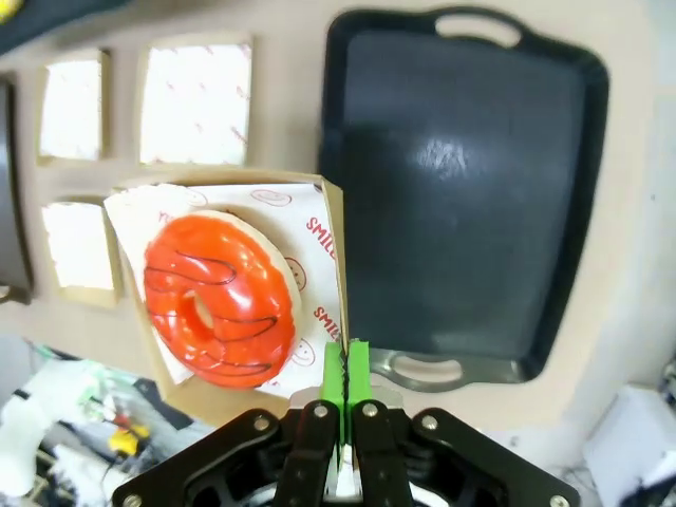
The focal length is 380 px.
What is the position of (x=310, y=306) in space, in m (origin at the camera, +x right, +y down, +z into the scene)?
(-0.012, 0.018, 0.155)

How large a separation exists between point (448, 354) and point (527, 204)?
199 millimetres

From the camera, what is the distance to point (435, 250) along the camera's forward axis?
39.6cm

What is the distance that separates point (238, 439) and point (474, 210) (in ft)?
1.121

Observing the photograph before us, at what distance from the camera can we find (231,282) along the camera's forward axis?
141 mm

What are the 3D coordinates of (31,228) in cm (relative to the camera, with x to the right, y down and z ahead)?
(-48.5, -5.3, 46.3)

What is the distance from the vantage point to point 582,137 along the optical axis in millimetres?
329

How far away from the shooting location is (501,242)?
383 mm

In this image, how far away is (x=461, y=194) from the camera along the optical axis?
371mm

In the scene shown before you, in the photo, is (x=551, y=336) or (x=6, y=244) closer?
(x=551, y=336)

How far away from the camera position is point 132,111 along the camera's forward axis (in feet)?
1.252

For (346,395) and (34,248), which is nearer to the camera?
(346,395)

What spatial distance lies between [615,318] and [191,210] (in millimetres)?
1652

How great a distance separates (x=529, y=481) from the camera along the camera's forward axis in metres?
0.077

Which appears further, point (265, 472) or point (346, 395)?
point (346, 395)

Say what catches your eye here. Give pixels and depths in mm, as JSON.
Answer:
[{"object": "shallow brown cardboard box", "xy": [335, 222], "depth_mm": 138}]

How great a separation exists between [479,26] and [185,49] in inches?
12.09

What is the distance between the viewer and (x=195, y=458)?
0.087 meters
